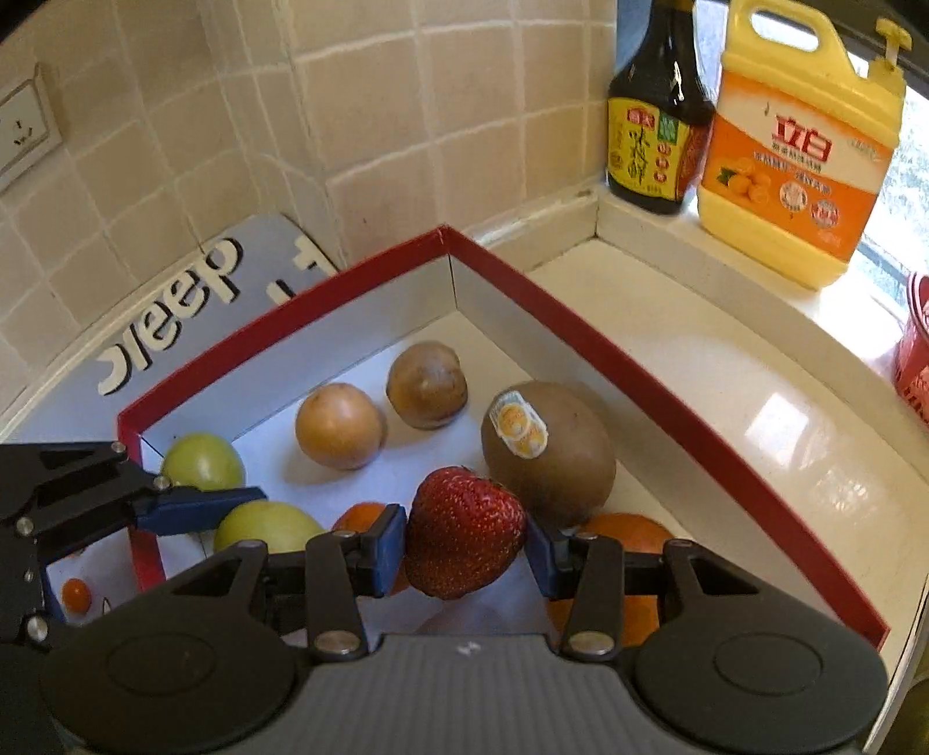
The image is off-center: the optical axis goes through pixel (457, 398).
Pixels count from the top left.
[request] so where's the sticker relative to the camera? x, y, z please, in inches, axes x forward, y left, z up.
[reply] [6.6, -0.8, -0.1]
